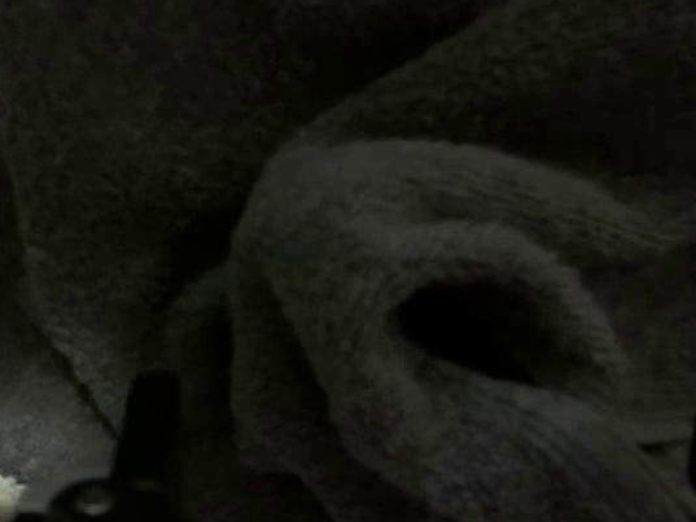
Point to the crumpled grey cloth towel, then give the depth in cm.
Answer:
(340, 187), 19.1 cm

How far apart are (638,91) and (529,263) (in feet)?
0.144

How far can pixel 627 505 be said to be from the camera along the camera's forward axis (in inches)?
6.65

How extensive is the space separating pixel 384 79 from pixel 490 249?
51 mm

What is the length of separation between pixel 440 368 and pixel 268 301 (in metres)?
0.045

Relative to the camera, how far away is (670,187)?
0.678ft

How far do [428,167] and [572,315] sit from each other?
41 millimetres

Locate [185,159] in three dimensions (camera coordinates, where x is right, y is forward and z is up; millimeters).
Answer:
(-37, 213, 23)

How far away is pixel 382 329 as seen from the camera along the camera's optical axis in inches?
6.92

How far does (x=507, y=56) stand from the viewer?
0.652 feet

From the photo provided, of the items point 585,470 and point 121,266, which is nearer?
point 585,470

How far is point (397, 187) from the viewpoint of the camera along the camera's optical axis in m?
0.191

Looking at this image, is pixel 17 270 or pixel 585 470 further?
pixel 17 270

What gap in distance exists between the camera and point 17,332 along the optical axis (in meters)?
0.246

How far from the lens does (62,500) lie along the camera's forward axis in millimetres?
110

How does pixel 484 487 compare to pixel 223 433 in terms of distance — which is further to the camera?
pixel 223 433

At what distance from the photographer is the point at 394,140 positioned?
0.203 meters

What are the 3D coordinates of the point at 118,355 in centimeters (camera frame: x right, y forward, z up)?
(-5.4, 21.9, -2.2)
